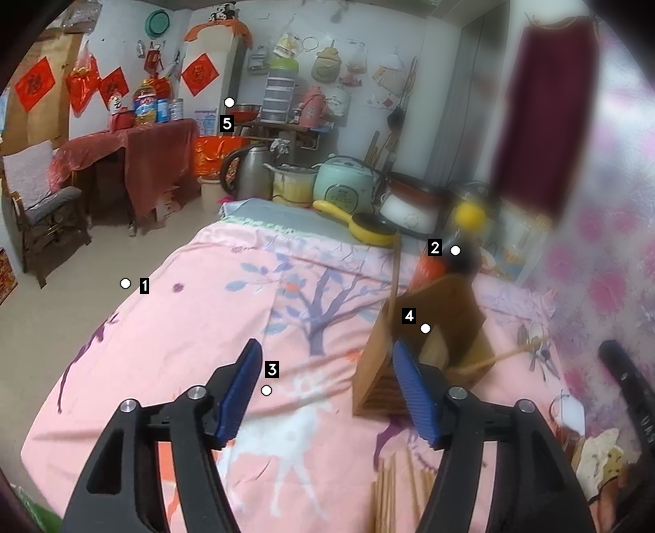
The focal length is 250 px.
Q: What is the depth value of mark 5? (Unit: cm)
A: 179.6
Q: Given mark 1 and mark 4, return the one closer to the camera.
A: mark 4
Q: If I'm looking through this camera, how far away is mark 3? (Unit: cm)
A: 30.0
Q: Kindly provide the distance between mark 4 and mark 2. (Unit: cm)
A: 9.7
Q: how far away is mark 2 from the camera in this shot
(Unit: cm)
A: 25.7
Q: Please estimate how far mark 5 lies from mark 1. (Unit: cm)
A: 183.8
